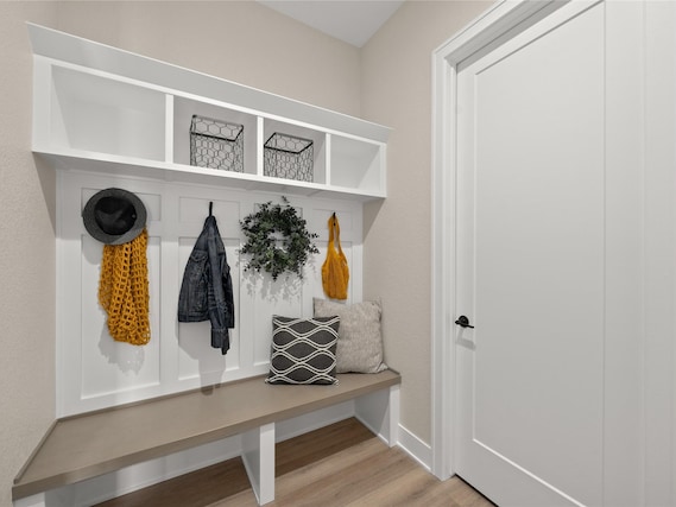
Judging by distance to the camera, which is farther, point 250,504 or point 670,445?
point 250,504

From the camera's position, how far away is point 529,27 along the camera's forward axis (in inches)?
49.3

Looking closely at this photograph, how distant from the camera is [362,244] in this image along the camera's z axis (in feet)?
7.37

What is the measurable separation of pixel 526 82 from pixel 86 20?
2065mm

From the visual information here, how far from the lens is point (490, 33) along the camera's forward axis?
135 centimetres

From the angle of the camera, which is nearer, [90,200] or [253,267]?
[90,200]

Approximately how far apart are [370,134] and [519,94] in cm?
89

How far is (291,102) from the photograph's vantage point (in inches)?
64.8

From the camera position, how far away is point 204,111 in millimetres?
1596

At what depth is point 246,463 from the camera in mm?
1681

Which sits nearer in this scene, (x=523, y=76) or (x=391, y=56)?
(x=523, y=76)

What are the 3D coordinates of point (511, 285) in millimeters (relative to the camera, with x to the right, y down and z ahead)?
(785, 145, 1333)

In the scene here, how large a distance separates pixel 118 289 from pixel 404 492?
5.63 ft

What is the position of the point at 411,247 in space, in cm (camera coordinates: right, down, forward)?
(45, -4, 180)

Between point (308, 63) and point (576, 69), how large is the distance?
1.59 m

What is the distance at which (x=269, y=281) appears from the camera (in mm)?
1935

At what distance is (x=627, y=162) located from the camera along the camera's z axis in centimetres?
97

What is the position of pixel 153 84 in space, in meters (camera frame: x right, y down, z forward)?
(-0.84, -0.77, 1.42)

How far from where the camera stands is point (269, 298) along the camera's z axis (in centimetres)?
194

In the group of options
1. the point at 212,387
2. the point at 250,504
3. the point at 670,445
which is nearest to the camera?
the point at 670,445

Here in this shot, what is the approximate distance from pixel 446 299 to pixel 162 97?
1.72 metres

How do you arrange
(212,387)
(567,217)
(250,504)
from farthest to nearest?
(212,387), (250,504), (567,217)

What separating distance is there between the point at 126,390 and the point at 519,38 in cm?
249
